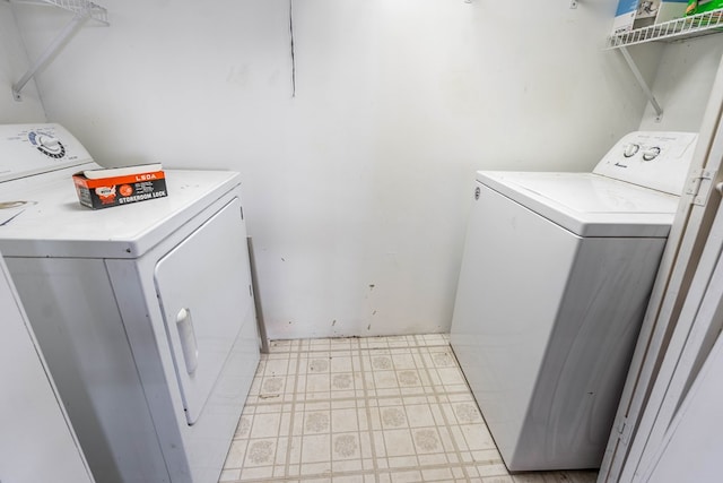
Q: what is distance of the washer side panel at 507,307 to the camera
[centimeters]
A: ~156.4 cm
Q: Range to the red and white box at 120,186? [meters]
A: ~1.210 m
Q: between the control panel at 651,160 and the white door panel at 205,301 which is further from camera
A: the control panel
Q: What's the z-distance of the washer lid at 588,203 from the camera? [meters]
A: ~1.334 m
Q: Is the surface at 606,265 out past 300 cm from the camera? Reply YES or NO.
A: NO
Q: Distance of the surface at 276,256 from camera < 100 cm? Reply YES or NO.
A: NO
